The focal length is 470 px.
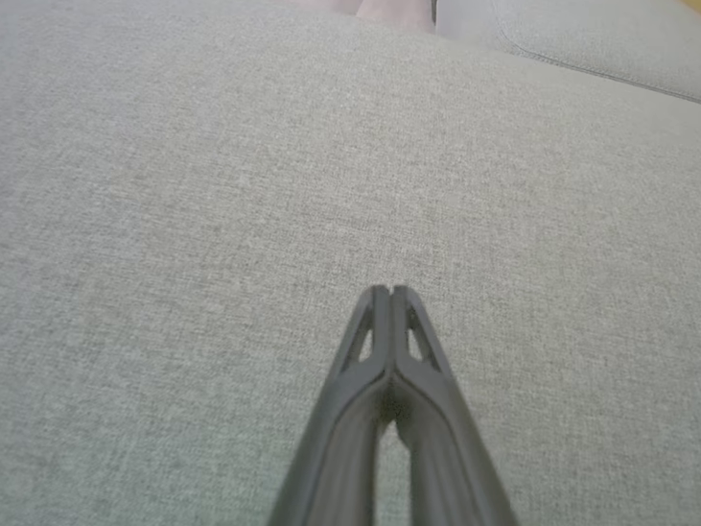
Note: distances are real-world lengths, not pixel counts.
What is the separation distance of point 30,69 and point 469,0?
2.714ft

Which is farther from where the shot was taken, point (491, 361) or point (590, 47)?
point (590, 47)

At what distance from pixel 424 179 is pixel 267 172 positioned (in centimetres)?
7.4

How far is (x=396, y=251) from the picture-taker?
19.4cm

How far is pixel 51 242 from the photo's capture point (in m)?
0.18

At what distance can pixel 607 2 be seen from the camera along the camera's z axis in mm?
725

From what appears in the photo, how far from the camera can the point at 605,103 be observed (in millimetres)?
339

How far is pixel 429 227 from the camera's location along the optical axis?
0.675ft

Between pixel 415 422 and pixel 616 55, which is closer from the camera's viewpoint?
pixel 415 422

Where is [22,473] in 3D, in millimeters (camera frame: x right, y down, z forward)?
(-89, 57, 132)

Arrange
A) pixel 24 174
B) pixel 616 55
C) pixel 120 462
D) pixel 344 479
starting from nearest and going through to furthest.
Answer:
1. pixel 344 479
2. pixel 120 462
3. pixel 24 174
4. pixel 616 55

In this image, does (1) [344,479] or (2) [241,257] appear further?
(2) [241,257]

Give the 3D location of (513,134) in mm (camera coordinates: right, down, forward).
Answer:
(96, -76, 271)

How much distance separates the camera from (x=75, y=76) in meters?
0.26

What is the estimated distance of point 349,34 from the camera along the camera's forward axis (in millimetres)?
361

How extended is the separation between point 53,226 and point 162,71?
127 mm

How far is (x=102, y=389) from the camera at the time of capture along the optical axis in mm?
147

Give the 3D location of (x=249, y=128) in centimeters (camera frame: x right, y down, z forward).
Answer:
(-5.0, -6.7, 23.7)

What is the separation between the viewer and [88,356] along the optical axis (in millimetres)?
152

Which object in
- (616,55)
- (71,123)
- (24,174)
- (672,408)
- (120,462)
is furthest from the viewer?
(616,55)

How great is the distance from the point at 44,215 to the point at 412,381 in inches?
6.65

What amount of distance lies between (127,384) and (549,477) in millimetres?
136

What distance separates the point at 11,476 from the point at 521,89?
343 mm
